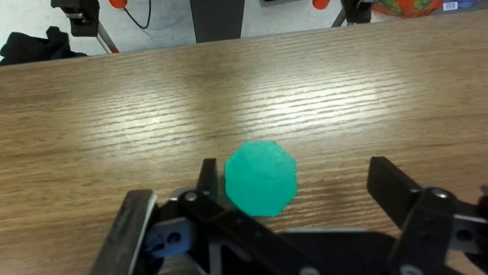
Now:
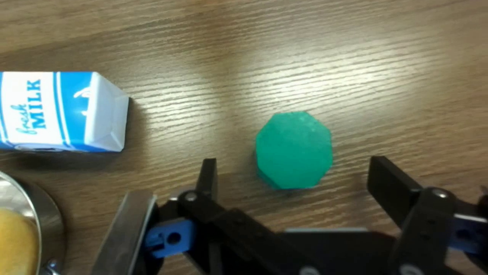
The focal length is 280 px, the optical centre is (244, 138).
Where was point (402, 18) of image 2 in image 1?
out of view
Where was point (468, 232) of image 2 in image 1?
on the gripper
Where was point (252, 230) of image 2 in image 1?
on the gripper
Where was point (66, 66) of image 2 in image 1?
hidden
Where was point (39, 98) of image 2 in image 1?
out of view
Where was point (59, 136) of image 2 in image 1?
out of view
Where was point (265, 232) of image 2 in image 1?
on the gripper
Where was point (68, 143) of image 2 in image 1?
out of view
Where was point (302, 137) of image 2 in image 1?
moved
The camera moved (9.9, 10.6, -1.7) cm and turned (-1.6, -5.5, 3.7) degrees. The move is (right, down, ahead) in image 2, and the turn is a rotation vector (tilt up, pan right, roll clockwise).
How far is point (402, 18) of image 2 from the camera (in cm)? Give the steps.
Same point in image 1: out of view, so can't triangulate
Depth by eye ≈ 19.2 cm
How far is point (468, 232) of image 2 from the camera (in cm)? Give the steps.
Same point in image 1: it moves with the camera, so can't triangulate
Depth by eye ≈ 11.2 cm
